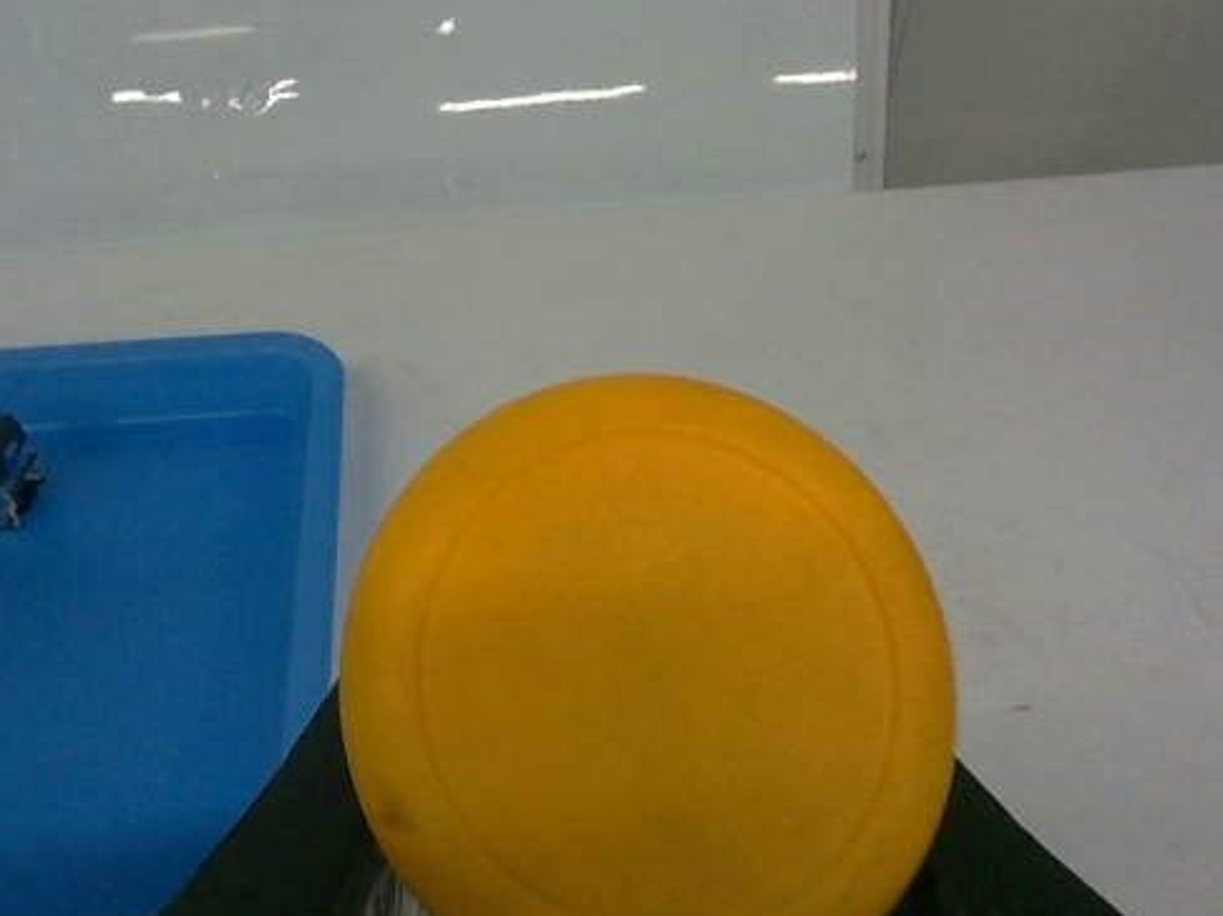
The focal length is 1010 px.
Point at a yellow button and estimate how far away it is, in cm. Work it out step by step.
Location: (653, 647)
Edge pixels: (343, 659), (952, 659)
Apparent size = 952 - 343 = 609 px
Actual size ~ 4.0 cm
Distance = focal length * actual size / apparent size = 1010 * 4.0 / 609 = 6.6 cm
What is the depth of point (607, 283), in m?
0.54
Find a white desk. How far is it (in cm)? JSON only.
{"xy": [1085, 391], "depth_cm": 47.2}
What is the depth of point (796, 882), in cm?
6.1
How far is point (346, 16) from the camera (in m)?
0.57
